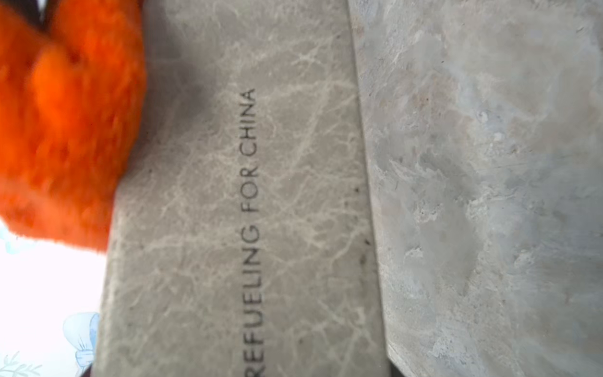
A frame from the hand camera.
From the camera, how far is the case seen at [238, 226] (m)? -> I'd estimate 0.075m.
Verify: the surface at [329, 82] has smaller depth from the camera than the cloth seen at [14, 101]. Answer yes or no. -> no
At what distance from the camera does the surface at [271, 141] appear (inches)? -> The depth is 3.3in.
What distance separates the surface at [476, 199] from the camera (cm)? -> Roughly 26.2cm from the viewpoint.
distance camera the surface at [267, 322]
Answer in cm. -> Close to 7.0cm.
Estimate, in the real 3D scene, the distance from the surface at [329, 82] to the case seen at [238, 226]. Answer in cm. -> 4.8cm or so.
